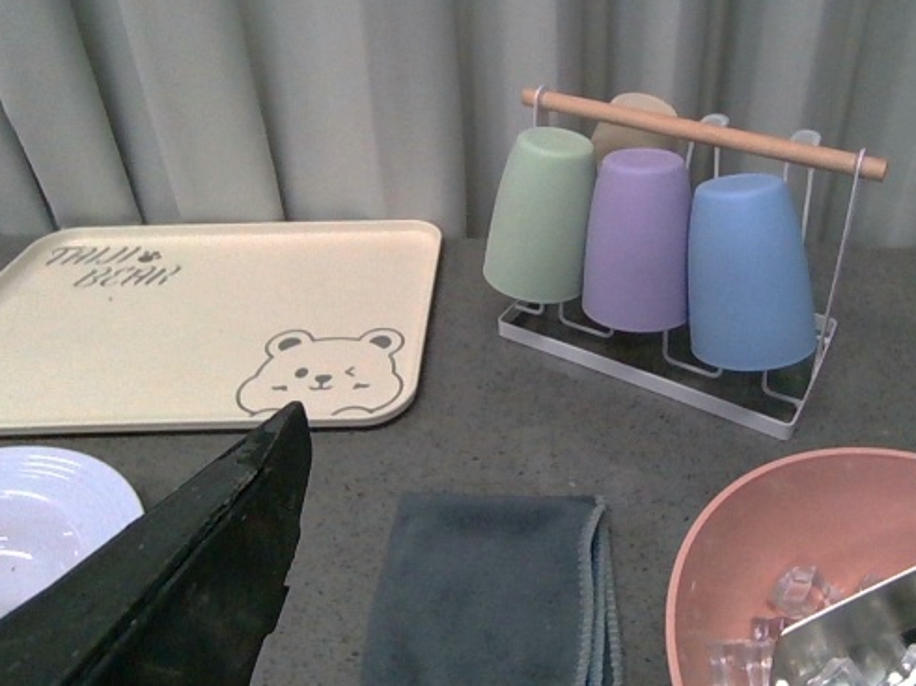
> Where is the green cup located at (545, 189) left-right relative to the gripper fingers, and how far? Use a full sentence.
In the left-right direction, the green cup located at (545, 189) is displaced from the claw by 6 millimetres left.
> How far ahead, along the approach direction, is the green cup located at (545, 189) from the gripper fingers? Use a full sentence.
The gripper's remaining advance to be level with the green cup located at (545, 189) is 367 millimetres.
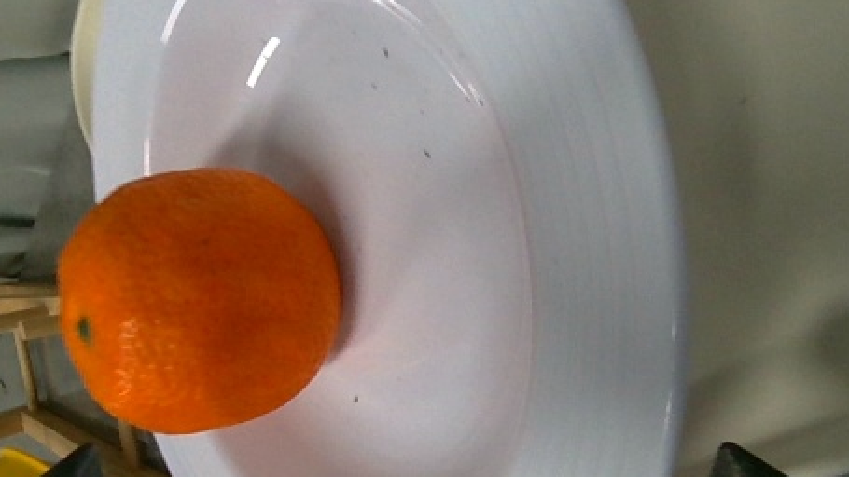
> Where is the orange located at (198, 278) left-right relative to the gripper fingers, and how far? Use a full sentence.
In the left-right direction, the orange located at (198, 278) is displaced from the claw by 40 millimetres left.
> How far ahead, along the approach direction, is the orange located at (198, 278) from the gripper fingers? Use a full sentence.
The gripper's remaining advance to be level with the orange located at (198, 278) is 84 millimetres.
